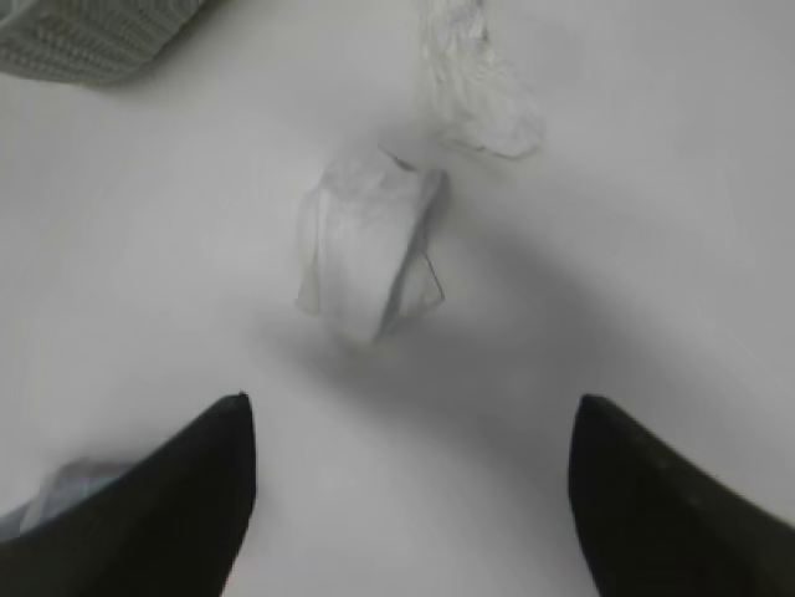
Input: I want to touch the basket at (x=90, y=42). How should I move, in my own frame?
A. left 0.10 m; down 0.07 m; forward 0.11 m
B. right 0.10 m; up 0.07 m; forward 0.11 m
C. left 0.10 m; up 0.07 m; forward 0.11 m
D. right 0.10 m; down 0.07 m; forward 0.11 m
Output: C. left 0.10 m; up 0.07 m; forward 0.11 m
